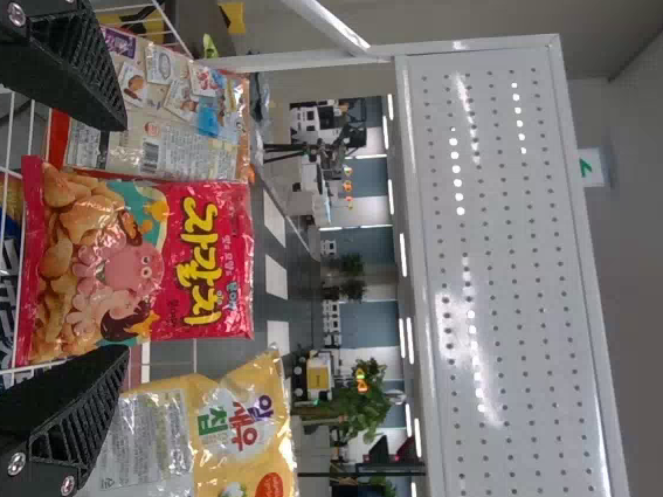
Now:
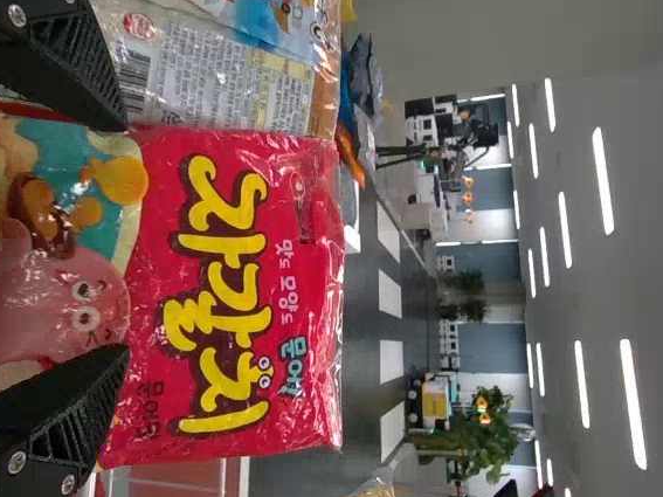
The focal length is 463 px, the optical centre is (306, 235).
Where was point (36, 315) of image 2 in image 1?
[127, 270]
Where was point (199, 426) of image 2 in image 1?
[192, 320]
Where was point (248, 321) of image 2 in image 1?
[212, 273]
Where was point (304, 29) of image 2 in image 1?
[231, 124]
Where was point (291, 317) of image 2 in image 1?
[230, 272]
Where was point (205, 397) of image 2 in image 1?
[194, 307]
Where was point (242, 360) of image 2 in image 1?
[210, 291]
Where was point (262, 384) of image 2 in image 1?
[218, 303]
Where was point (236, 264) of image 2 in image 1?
[206, 248]
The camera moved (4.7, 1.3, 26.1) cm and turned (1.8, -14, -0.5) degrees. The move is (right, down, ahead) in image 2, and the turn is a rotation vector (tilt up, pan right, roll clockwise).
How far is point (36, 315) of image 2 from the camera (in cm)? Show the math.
In image 1: (127, 270)
Lens distortion: small
With the camera's turn undone = (127, 270) rotated by (-1.8, 14, 0.5) degrees = (247, 281)
Disparity in x = 247 - 36 = 211 px
Pixels from centre = 247 - 306 = -59 px
Depth = (focal length * move right - pixels from centre * move ahead) / disparity = (463 * 4.7 - (-59) * 26.1) / 211 = (2176.1 - (-1539.9)) / 211 = 3716 / 211 = 17.6 cm
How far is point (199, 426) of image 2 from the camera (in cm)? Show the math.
In image 1: (192, 320)
Lens distortion: small
With the camera's turn undone = (192, 320) rotated by (-1.8, 14, 0.5) degrees = (306, 332)
Disparity in x = 306 - 199 = 107 px
Pixels from centre = 306 - 306 = 0 px
Depth = (focal length * move right - pixels from centre * move ahead) / disparity = (463 * 4.7 - 0 * 26.1) / 107 = (2176.1 - 0) / 107 = 2176.1 / 107 = 20.3 cm
